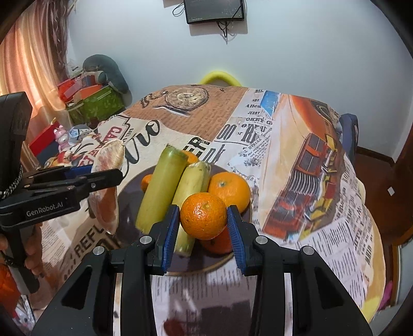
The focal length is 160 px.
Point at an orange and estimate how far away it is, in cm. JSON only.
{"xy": [229, 190], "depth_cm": 18.8}
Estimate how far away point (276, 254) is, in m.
0.062
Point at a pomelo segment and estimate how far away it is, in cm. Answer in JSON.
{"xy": [109, 157], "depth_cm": 15.7}
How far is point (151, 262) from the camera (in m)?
0.065
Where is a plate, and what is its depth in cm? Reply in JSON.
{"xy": [128, 196], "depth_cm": 22.8}
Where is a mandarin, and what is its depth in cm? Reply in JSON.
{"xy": [203, 216], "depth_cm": 10.5}
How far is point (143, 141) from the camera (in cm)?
33.9
